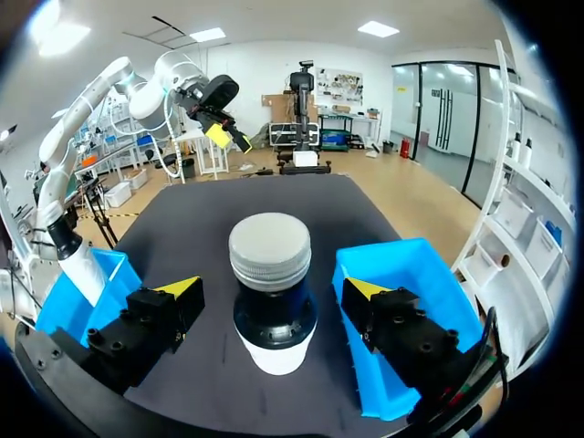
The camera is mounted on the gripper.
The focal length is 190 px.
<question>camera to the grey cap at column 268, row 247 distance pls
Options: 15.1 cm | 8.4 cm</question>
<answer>8.4 cm</answer>
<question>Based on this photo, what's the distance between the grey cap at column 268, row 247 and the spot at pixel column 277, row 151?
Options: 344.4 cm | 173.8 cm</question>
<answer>344.4 cm</answer>
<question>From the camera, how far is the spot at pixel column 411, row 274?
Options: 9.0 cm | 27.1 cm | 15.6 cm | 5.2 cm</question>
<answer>27.1 cm</answer>
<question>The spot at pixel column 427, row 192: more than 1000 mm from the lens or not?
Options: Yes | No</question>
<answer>Yes</answer>
